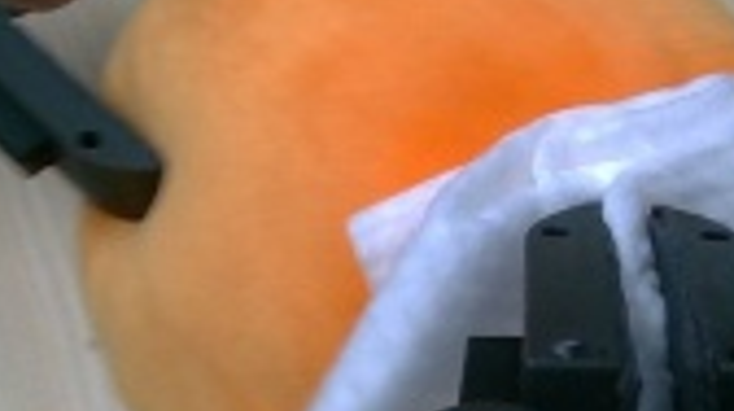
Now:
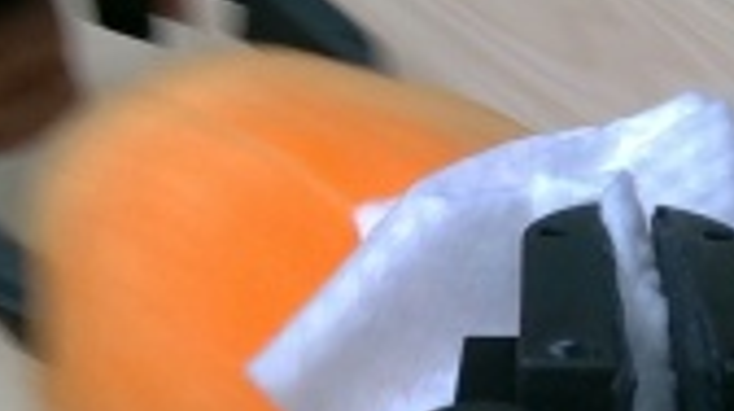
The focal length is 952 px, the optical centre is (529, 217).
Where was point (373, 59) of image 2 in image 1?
moved
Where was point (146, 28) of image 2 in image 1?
moved
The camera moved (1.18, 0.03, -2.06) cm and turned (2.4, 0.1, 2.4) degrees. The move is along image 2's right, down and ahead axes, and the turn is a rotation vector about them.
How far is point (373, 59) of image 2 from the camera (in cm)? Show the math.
Match in image 1: it moved, so can't triangulate
Estimated depth ≈ 18.7 cm
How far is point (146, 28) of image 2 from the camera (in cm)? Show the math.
Match in image 1: it moved, so can't triangulate
Estimated depth ≈ 22.1 cm
